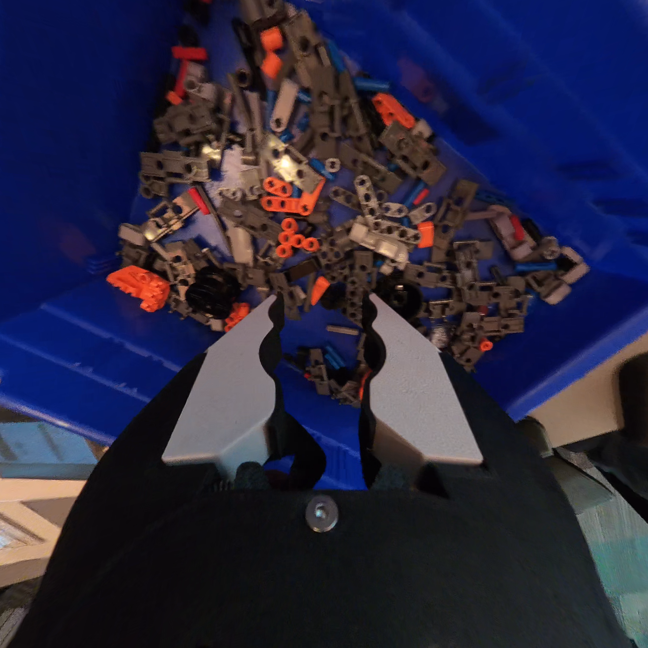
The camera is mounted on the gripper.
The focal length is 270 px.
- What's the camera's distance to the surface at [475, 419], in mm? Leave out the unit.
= 70
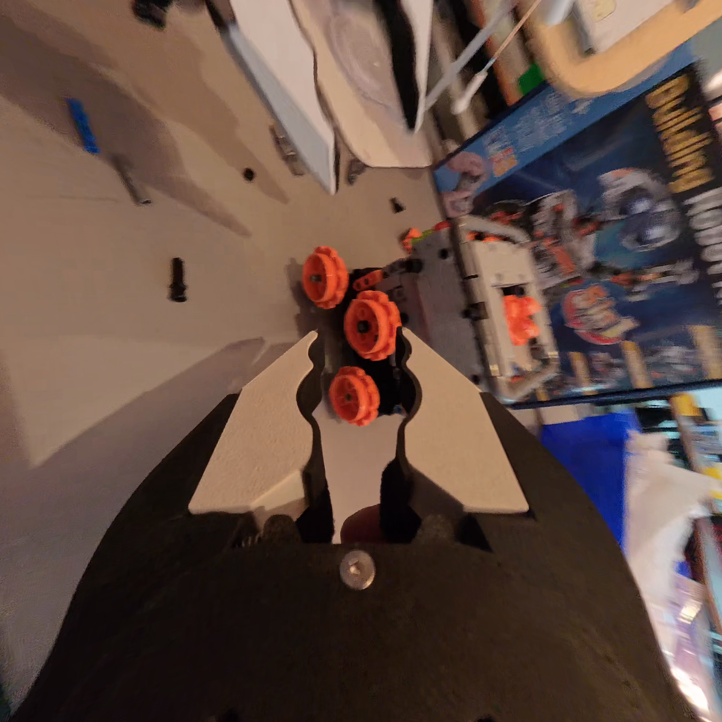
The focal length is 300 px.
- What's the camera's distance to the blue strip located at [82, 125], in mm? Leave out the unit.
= 147
